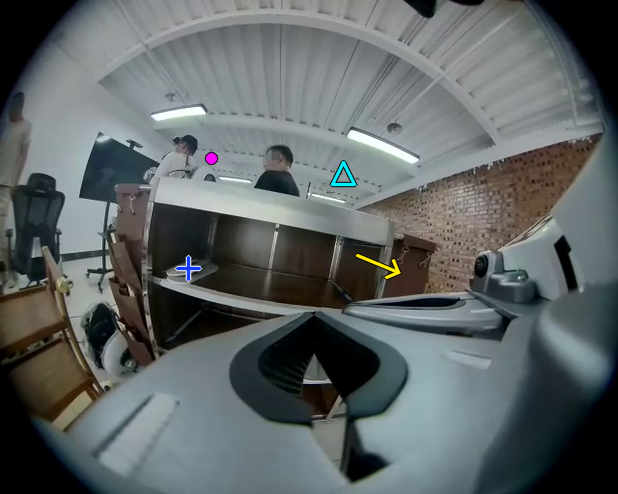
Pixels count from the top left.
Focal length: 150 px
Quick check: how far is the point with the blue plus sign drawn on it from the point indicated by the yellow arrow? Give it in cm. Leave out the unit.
72
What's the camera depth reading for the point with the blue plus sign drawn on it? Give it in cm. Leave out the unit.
42
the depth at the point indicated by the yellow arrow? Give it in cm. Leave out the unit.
44
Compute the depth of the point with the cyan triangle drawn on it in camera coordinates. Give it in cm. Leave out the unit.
362
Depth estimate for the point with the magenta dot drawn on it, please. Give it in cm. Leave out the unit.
355
